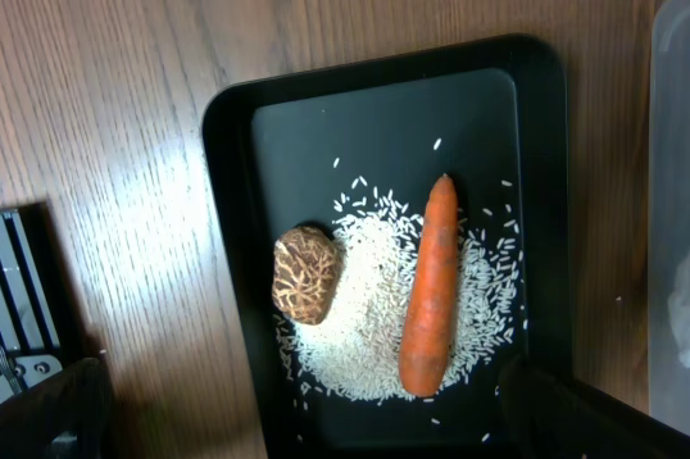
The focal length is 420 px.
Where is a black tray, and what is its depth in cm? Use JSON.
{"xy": [472, 94], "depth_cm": 23.7}
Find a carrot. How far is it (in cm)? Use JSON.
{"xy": [429, 319], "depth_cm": 24.8}
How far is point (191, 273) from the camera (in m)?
0.294
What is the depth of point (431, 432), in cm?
29.4
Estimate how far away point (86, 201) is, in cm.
29.3
